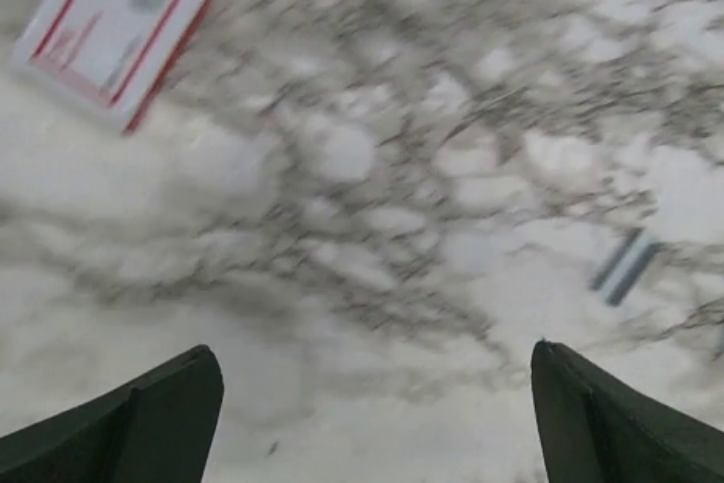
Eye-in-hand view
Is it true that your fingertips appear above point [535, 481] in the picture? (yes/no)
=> yes
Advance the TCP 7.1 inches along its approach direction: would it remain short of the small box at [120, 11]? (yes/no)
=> no
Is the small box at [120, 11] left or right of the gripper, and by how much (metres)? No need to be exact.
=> 0.08 metres to the left
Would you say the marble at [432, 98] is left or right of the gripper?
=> right
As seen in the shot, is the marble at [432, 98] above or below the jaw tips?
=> above
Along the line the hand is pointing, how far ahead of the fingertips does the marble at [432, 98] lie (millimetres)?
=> 122 millimetres
